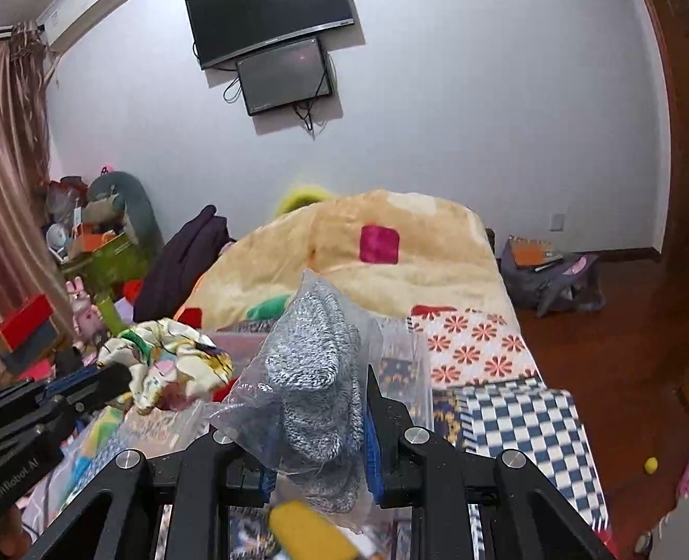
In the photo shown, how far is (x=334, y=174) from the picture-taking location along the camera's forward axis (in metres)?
1.46

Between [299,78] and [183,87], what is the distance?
628 millimetres

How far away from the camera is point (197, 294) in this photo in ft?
2.39

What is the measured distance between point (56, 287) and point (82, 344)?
29.06 inches

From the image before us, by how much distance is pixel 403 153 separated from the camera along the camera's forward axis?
1.37m

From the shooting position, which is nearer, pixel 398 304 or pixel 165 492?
pixel 165 492

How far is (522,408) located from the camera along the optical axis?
0.28 meters

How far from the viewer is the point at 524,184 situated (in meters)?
1.35

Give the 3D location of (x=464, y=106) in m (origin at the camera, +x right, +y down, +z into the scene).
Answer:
(0.550, -0.772, 1.224)

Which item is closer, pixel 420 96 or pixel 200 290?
pixel 200 290

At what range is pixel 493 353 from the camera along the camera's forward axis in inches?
16.55

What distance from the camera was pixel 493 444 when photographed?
24.9 cm

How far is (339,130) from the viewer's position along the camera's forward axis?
1.35m

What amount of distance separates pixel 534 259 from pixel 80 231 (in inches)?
88.51

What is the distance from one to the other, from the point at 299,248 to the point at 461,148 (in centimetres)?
102.6

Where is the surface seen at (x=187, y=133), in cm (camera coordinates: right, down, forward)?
(-78.6, -76.3, 139.3)

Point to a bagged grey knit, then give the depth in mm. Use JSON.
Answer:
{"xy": [315, 368], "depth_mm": 88}

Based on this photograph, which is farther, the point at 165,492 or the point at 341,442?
the point at 341,442
